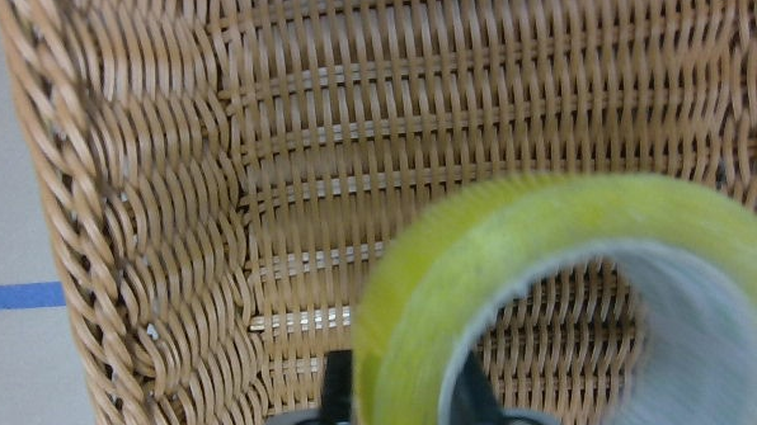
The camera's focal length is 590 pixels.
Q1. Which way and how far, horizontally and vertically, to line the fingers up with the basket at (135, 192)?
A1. Left 8 centimetres and up 5 centimetres

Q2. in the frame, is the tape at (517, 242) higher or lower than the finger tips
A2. Higher

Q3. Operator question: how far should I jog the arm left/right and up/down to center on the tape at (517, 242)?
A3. Right 2 centimetres and up 4 centimetres

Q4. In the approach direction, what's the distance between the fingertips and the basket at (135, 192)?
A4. 2 centimetres

